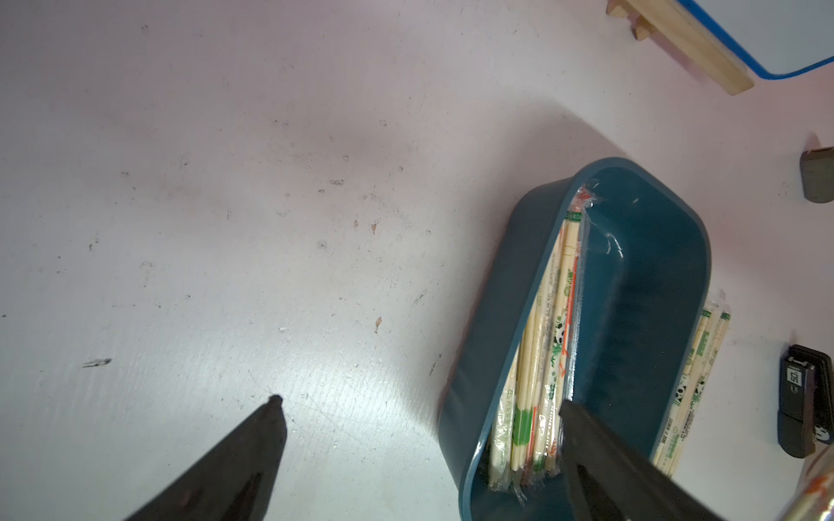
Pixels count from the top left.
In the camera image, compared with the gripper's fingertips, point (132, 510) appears lower.
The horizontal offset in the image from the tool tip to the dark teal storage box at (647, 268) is 20.5 centimetres right.
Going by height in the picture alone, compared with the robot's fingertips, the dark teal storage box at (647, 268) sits higher.
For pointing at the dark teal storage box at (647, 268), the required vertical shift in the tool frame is down.
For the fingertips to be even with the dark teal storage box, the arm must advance 16.5 centimetres.
